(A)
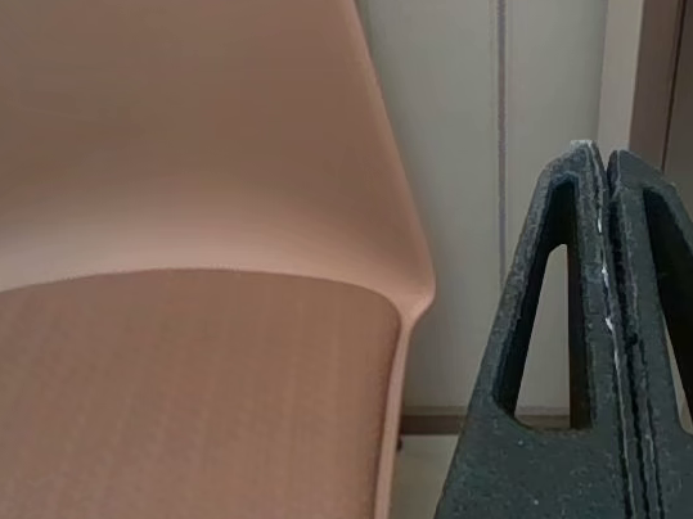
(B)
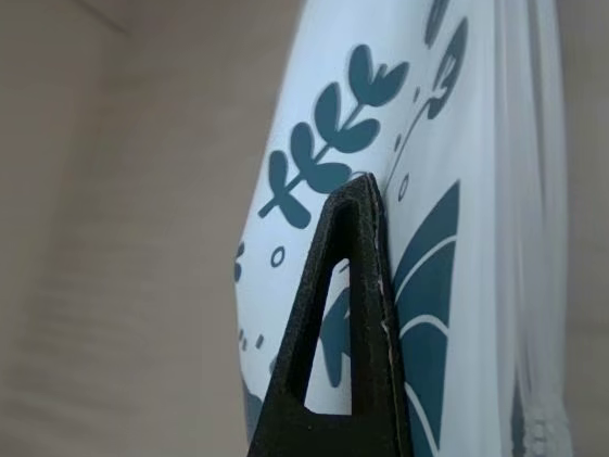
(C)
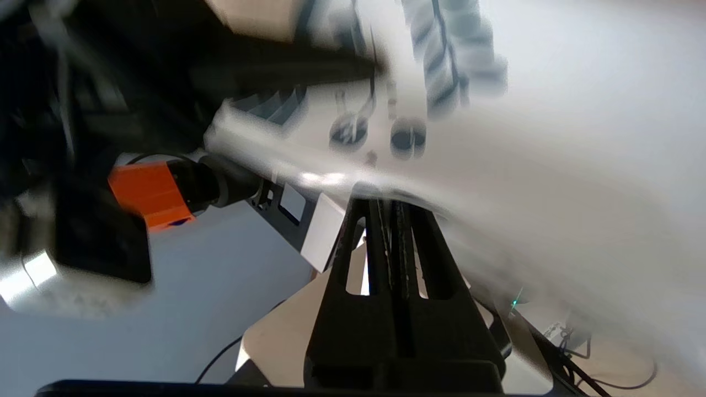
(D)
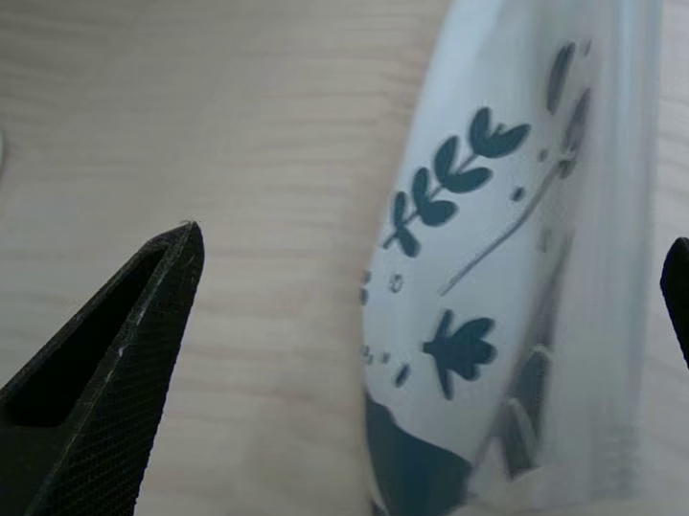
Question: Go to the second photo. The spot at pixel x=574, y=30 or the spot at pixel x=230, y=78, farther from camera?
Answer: The spot at pixel x=230, y=78

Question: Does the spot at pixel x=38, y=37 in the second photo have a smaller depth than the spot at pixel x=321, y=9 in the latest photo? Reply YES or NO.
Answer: NO

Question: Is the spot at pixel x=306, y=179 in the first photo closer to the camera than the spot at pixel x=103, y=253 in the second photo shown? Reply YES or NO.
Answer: NO

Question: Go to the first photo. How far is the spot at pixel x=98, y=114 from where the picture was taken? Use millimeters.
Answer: ~659 mm

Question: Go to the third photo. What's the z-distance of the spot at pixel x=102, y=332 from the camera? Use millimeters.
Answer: ~973 mm

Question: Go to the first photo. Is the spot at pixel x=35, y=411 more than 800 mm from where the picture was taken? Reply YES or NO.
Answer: NO

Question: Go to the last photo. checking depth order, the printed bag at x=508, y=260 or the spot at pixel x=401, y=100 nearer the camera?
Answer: The printed bag at x=508, y=260

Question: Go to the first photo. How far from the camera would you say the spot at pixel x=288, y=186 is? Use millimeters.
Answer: ~693 mm

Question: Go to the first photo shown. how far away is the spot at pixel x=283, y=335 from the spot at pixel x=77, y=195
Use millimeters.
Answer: ~197 mm

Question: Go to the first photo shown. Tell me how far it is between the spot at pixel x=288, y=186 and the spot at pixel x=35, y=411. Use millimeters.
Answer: ~236 mm

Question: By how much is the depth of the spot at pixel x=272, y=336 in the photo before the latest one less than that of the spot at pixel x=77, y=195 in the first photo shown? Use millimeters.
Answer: 387 mm

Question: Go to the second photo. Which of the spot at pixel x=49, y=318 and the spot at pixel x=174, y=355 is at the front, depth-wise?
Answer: The spot at pixel x=174, y=355

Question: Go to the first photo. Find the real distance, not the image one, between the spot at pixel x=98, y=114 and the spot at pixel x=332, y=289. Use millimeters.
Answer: ~215 mm

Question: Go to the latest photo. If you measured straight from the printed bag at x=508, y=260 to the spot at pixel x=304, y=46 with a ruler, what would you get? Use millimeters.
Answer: ~131 mm

